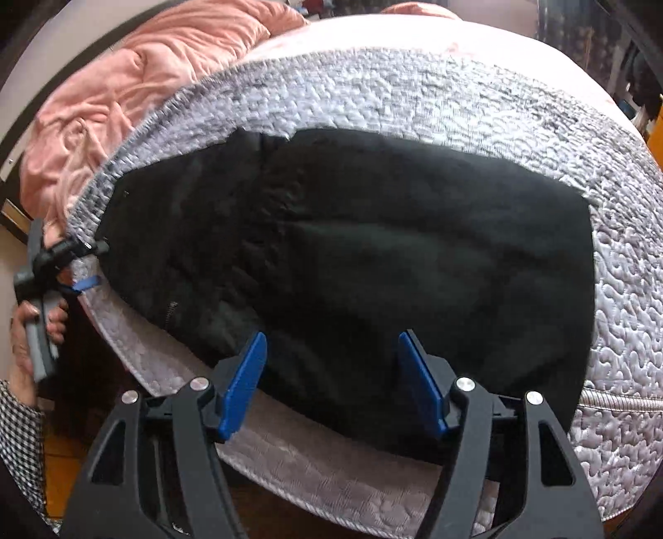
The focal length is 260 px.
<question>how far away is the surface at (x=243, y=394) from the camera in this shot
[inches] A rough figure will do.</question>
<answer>3 in</answer>
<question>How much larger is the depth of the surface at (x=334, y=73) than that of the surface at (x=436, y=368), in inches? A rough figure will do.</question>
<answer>12 in</answer>
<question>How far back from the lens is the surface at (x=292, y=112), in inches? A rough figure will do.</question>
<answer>14 in</answer>
